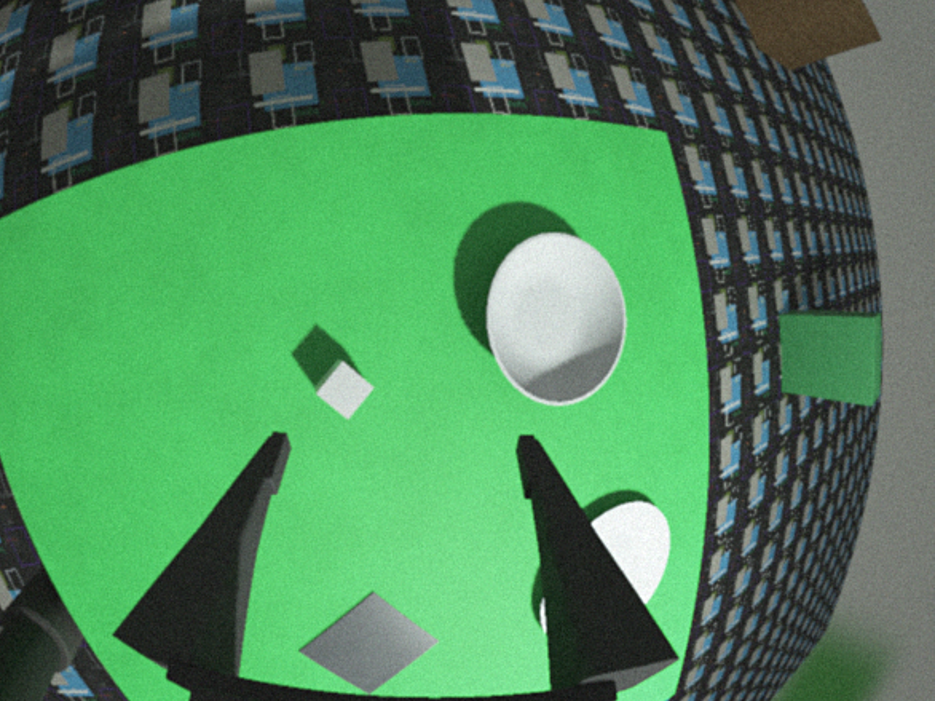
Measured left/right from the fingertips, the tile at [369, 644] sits 4.7 cm left.
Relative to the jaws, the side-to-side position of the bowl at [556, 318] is 13.0 cm right.
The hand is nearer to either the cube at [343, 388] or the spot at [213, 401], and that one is the cube at [343, 388].
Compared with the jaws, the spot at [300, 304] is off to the left.
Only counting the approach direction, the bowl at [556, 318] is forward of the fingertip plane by 23.5 cm.
